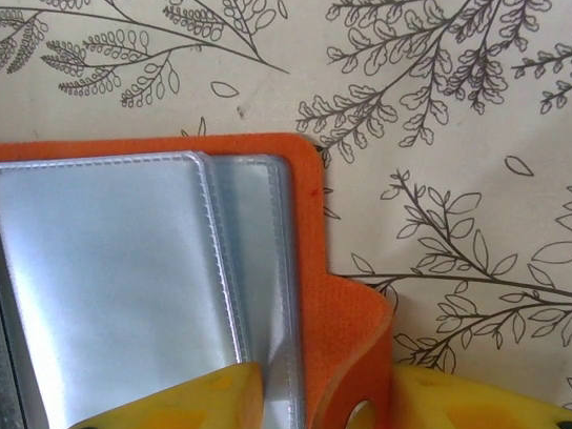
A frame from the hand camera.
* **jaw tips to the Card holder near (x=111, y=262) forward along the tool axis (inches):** 0.7
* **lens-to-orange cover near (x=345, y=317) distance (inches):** 3.5
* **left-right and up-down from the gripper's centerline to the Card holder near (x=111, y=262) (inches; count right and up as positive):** -2.0, 0.8
